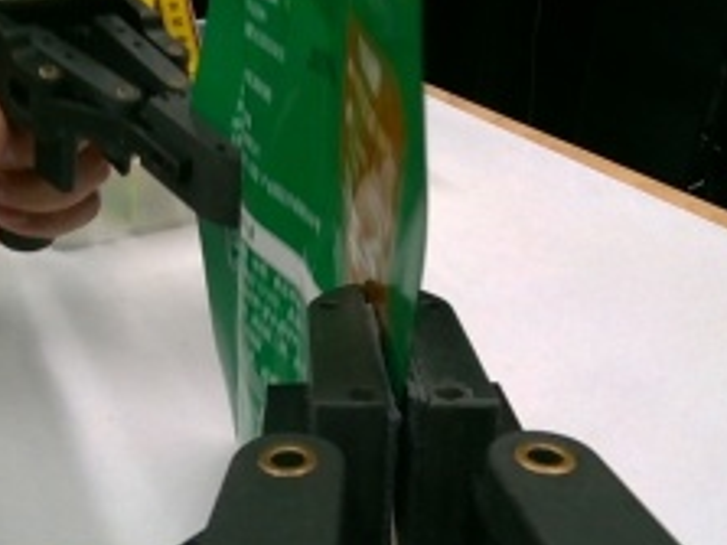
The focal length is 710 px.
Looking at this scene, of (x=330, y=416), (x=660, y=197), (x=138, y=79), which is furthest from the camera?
(x=660, y=197)

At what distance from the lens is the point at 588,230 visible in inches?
17.82

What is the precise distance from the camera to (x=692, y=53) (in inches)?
59.96

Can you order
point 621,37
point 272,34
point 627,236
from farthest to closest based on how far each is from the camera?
point 621,37
point 627,236
point 272,34

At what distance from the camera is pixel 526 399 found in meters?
0.312

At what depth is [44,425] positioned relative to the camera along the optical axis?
11.23 inches

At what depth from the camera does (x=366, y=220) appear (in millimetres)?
104

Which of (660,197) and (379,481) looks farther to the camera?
(660,197)

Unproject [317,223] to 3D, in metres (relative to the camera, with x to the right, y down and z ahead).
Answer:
(-0.010, -0.011, 0.159)

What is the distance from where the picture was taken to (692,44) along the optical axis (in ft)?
4.968

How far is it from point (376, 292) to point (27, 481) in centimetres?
22.0

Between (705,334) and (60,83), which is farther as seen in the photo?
(705,334)

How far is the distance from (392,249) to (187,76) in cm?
16.8

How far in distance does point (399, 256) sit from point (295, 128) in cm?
8.1

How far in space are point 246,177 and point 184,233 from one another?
0.831ft

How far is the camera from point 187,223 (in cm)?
43.9

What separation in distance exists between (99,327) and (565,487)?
0.318 meters

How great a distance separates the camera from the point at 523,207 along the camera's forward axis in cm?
47.8

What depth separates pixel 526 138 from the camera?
2.020 ft

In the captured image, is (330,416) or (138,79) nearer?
(330,416)

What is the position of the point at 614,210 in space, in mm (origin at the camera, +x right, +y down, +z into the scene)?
(164, -40, 478)

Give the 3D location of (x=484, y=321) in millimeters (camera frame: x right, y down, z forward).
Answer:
(60, 25, 362)

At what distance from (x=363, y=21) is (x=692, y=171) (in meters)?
1.712
